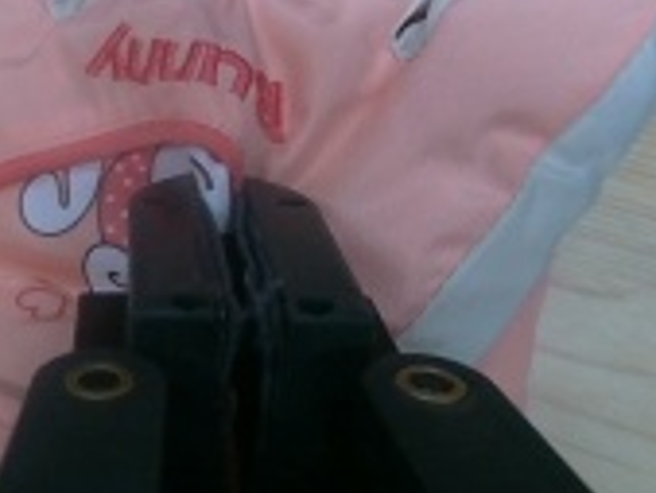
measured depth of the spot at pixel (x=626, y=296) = 20 cm
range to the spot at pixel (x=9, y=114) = 12 cm
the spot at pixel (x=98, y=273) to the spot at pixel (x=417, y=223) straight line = 4 cm
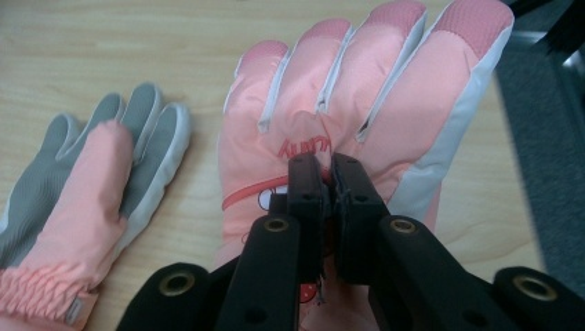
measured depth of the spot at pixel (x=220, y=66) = 28 cm
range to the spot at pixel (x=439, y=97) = 10 cm
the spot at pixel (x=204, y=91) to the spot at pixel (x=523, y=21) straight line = 146 cm
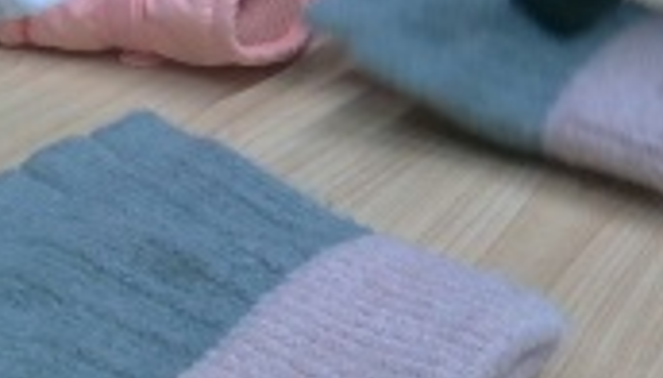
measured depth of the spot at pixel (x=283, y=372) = 16 cm
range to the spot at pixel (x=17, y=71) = 32 cm
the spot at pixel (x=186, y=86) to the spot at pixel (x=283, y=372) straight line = 17 cm
